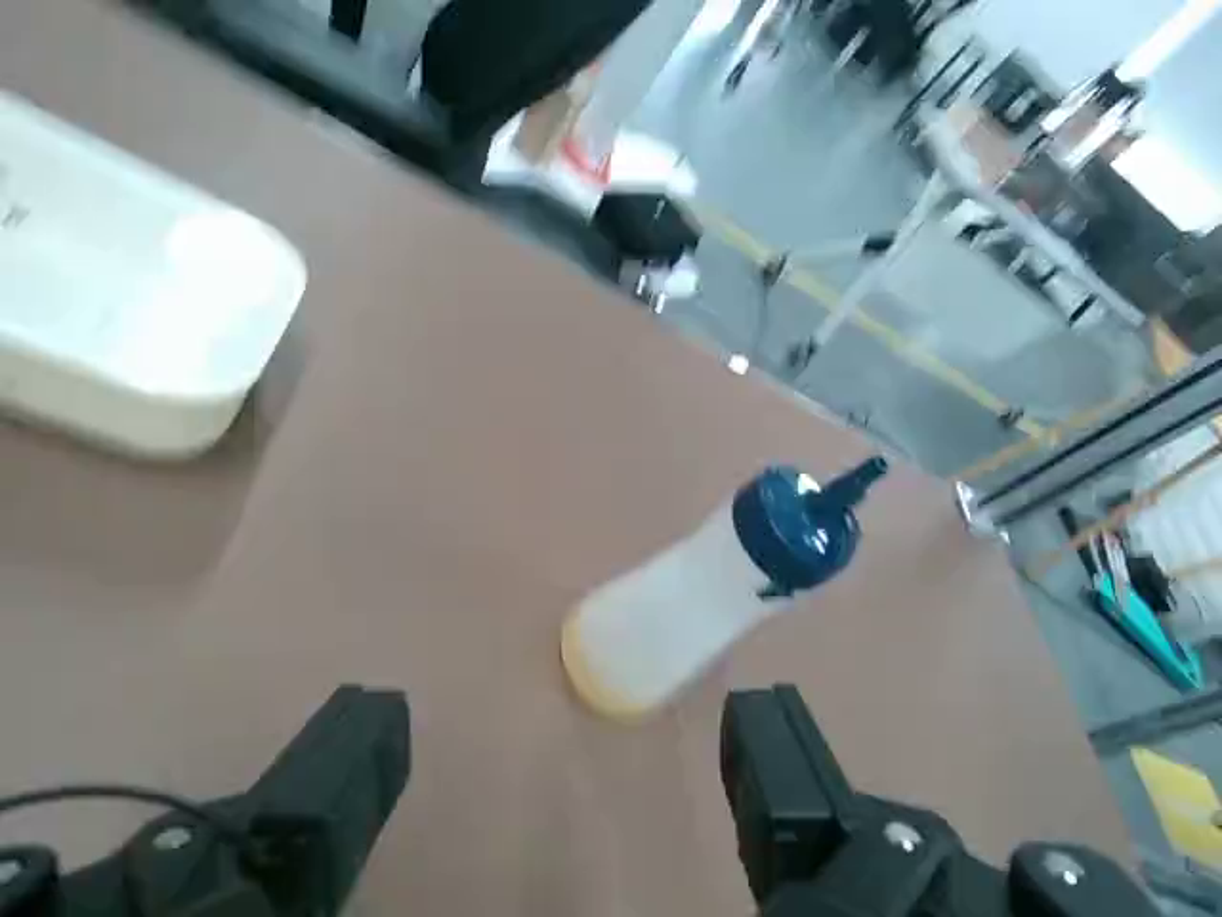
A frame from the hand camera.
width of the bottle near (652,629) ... 50 mm
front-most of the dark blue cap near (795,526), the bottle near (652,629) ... the dark blue cap
